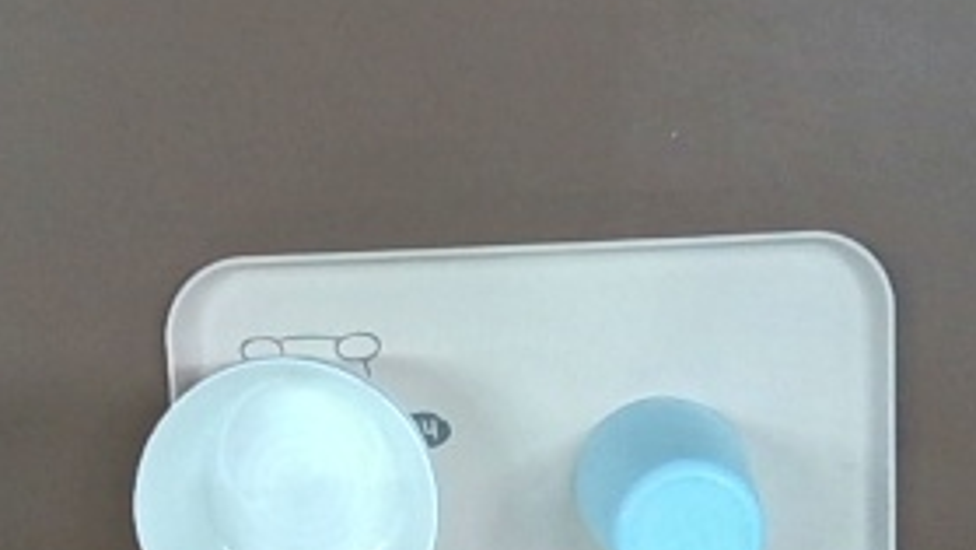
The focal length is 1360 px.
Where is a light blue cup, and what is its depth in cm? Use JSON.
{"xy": [666, 488], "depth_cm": 48.9}
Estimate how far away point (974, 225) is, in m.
0.57
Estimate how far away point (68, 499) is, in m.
0.59
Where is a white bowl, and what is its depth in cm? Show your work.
Position in the image: (285, 481)
Edge pixels: (134, 506), (435, 506)
Size in pixels = 435 - 134 = 301 px
True size ≈ 11.9 cm
Distance from the camera = focal length × true size / size in pixels = 1360 × 11.9 / 301 = 53.8 cm
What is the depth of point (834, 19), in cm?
56.1
